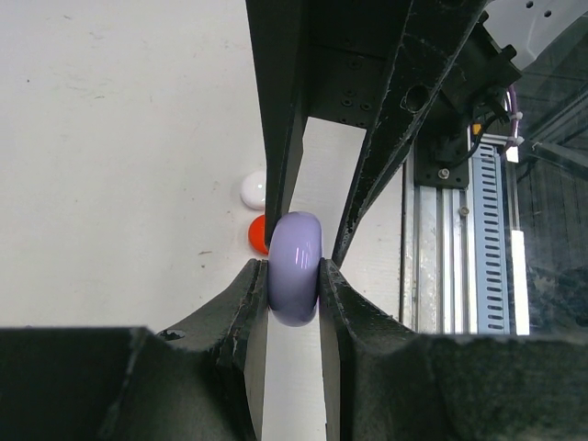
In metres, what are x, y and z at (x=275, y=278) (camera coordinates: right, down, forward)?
(-0.007, 0.021, 0.137)

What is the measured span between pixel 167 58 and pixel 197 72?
1.92 inches

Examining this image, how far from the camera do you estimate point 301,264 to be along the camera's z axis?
137 millimetres

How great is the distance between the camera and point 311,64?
158mm

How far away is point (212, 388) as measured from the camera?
0.178ft

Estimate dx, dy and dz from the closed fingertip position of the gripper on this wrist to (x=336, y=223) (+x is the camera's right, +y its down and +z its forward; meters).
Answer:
(0.052, -0.019, 0.295)

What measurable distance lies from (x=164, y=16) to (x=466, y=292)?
56.5 cm

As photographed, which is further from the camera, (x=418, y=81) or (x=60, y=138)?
(x=60, y=138)

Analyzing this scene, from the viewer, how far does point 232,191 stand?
451 mm

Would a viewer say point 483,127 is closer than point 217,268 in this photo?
No

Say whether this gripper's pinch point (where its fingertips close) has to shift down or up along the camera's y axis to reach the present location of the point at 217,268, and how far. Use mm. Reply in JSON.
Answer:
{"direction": "down", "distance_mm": 34}

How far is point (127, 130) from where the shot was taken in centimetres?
46.9

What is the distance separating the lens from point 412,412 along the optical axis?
0.038 meters

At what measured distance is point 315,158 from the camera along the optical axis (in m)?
0.469

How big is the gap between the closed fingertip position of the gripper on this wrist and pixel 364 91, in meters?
0.087

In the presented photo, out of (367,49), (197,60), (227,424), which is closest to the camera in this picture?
(227,424)

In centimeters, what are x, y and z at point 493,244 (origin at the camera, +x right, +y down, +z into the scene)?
(25.0, 2.6, 44.9)

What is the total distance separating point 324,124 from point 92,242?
12.83 inches

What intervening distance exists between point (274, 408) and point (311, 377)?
5.1 cm

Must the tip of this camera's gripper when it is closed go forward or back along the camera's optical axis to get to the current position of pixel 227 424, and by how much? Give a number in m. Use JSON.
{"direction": "back", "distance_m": 0.078}

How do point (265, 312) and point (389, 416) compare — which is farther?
point (265, 312)

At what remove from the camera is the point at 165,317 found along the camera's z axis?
403 millimetres

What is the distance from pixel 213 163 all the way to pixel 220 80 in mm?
127

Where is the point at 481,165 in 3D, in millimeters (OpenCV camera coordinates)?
(252, -78, 482)

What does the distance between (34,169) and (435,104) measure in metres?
0.502

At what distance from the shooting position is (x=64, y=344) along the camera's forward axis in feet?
0.109

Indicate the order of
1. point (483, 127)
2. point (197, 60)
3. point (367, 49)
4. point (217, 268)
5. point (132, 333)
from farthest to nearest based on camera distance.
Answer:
point (197, 60), point (483, 127), point (217, 268), point (367, 49), point (132, 333)
